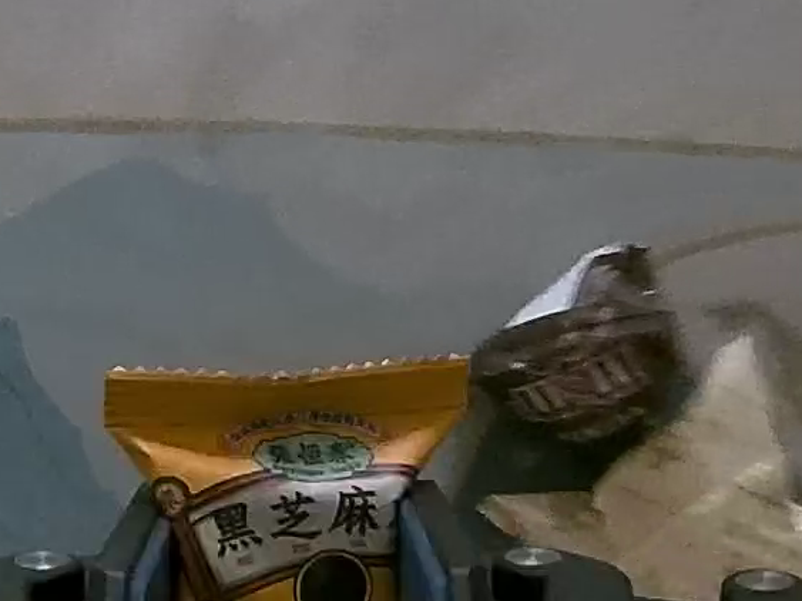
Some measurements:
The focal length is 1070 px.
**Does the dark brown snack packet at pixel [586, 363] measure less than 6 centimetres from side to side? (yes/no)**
Yes.

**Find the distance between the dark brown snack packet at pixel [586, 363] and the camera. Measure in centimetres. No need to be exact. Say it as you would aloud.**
Twenty-four centimetres.

